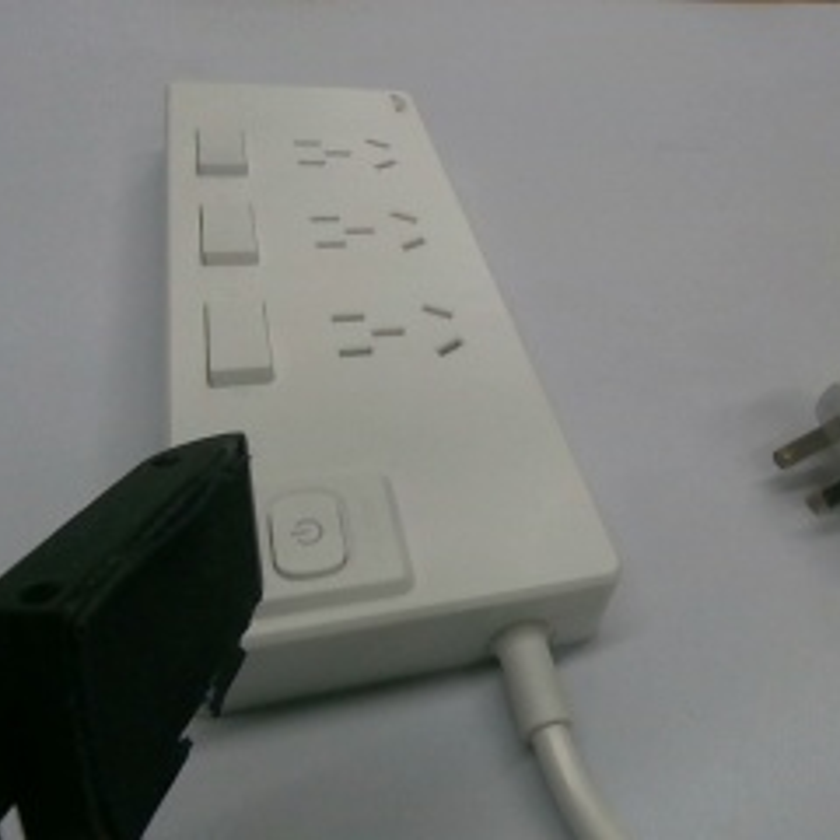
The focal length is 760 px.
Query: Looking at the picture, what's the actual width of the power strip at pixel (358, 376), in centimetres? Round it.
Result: 8 cm.
